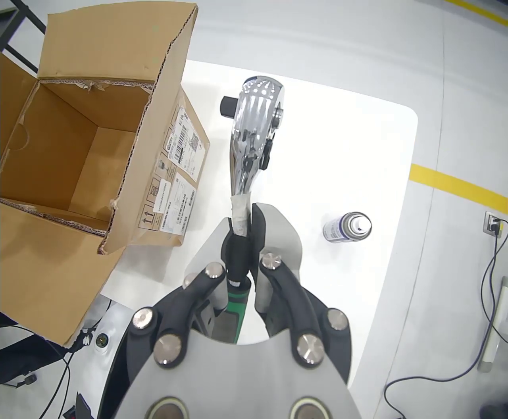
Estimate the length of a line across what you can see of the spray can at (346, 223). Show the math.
Physical size: about 4.4 cm
Endpoints: (346, 213), (348, 242)
Apparent size = sqrt((348 - 346)^2 + (242 - 213)^2) = 29 px
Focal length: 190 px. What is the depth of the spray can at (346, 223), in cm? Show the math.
Depth = focal length * physical size / apparent size = 190 * 4.4 / 29 = 28.8 cm
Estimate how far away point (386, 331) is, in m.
0.868
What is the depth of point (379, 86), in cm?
107.2
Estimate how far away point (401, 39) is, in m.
1.111
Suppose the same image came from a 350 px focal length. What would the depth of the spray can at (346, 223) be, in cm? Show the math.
Depth = focal length * physical size / apparent size = 350 * 4.4 / 29 = 53.1 cm
